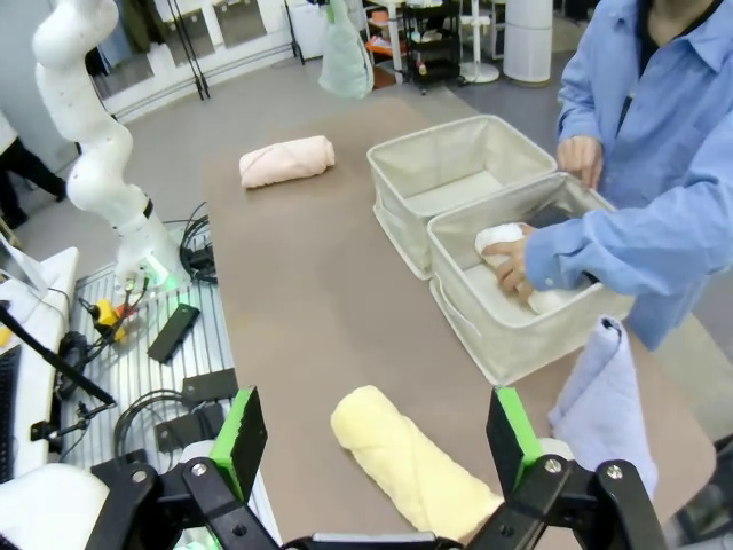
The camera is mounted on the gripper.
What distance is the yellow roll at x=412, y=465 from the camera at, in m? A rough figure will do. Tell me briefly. Roughly 0.43 m from the viewpoint.
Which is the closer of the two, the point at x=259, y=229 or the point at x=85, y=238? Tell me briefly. The point at x=259, y=229, by the look of it.
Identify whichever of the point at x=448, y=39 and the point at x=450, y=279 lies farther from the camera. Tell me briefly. That would be the point at x=448, y=39.
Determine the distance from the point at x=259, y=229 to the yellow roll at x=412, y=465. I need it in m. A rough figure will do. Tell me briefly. That's roughly 0.58 m.
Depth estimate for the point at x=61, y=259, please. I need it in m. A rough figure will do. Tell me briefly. Around 1.03 m.
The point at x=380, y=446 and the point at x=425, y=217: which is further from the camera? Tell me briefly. Farther: the point at x=425, y=217
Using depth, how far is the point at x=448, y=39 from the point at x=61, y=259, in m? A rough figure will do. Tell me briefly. I get 2.91 m.
